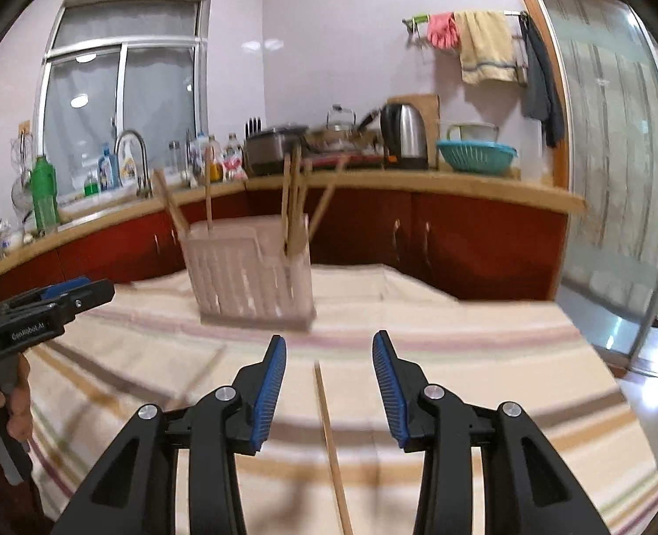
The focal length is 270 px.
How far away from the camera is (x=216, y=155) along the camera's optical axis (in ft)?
4.133

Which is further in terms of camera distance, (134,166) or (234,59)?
(234,59)

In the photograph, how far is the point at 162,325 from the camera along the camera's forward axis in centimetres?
38.6

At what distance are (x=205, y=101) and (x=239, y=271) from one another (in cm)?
156.1

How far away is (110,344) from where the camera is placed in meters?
0.328

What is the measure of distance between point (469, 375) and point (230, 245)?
32.5 centimetres

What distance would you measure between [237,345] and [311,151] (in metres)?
0.905

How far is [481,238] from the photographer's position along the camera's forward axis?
53.9 centimetres

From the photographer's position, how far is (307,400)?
0.249 meters

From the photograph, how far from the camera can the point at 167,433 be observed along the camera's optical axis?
0.194ft

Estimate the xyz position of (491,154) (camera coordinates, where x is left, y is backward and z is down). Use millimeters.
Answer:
(-503, -676, -356)

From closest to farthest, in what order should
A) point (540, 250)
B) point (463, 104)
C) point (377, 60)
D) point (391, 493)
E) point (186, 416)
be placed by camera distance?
point (186, 416)
point (391, 493)
point (540, 250)
point (463, 104)
point (377, 60)

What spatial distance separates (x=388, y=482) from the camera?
0.514 feet

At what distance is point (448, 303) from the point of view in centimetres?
40.4

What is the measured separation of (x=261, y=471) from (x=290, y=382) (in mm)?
113

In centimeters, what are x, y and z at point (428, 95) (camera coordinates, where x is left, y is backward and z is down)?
(-43.1, -93.9, -74.7)

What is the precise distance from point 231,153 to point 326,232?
82.1cm

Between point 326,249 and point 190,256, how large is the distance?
548 mm

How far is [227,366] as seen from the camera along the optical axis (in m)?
0.301

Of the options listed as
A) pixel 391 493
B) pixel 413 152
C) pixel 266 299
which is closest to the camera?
pixel 391 493

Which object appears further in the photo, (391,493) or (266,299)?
(266,299)

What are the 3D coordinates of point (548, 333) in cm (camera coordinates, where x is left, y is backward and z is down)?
(-32.6, -29.1, 9.4)
